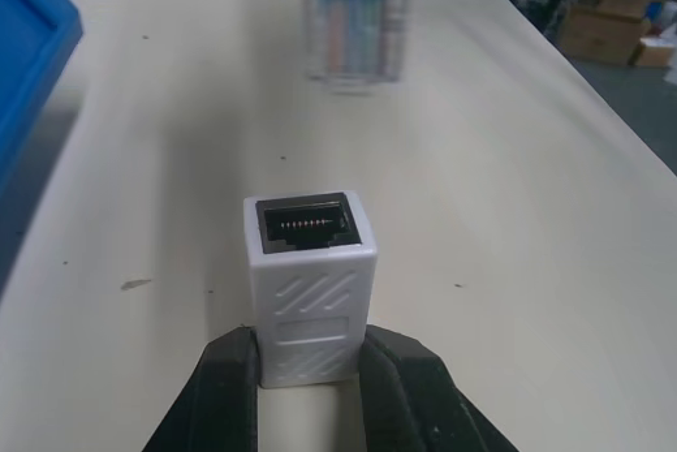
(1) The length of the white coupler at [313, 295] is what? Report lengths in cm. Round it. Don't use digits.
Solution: Four centimetres
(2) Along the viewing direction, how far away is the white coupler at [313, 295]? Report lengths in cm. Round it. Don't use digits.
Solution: Nine centimetres
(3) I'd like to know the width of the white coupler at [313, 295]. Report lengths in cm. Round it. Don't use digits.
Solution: Two centimetres
